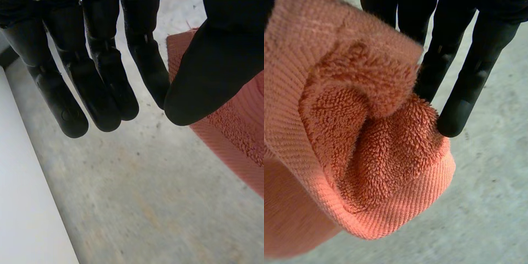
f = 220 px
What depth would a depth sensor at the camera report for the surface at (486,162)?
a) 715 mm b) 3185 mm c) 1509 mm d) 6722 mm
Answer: a)
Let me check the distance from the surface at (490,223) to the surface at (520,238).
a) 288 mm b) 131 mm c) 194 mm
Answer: b)
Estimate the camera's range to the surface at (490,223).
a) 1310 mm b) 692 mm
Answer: b)
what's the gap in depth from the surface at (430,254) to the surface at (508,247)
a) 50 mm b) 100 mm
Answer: b)
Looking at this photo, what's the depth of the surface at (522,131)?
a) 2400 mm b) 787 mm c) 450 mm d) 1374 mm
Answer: b)
